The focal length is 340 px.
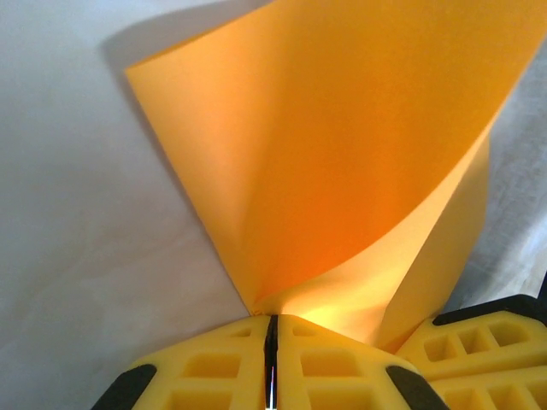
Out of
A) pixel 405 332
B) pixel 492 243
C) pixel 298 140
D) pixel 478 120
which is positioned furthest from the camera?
pixel 492 243

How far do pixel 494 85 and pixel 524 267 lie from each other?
0.488 ft

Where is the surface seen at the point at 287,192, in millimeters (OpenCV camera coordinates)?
(5, -4, 78)

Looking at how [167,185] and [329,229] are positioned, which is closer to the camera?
[167,185]

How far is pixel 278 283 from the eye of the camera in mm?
86

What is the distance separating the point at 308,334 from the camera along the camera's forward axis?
0.08 meters

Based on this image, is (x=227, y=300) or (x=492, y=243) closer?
(x=227, y=300)

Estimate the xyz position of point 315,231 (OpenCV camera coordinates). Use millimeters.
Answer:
(12, 6, 86)

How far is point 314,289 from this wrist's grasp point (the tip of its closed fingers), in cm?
1.7

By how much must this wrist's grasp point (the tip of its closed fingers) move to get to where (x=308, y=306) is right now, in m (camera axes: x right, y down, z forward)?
(0.011, -0.006, 0.003)

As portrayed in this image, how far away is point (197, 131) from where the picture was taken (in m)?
0.06

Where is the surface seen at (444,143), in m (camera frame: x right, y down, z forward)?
(0.051, -0.018, 0.096)

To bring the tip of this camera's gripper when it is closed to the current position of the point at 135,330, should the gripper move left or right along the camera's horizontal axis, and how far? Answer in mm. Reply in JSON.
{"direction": "left", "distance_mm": 29}

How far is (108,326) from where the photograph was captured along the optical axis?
6.7 cm

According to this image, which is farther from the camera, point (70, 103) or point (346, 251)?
point (346, 251)

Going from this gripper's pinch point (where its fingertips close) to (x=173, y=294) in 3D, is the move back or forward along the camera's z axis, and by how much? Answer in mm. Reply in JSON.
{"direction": "back", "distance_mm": 21}

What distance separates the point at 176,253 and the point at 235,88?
0.04m

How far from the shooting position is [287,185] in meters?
0.08

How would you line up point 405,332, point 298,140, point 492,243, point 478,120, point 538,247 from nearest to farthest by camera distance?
point 298,140 < point 478,120 < point 405,332 < point 492,243 < point 538,247

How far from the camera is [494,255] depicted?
165 mm

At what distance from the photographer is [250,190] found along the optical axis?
73 mm

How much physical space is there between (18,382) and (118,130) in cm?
5.0

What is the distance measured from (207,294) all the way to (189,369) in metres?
0.02

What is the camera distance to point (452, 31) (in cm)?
8.3

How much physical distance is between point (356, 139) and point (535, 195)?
0.14 m

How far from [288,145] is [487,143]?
8.9 cm

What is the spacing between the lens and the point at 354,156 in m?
0.08
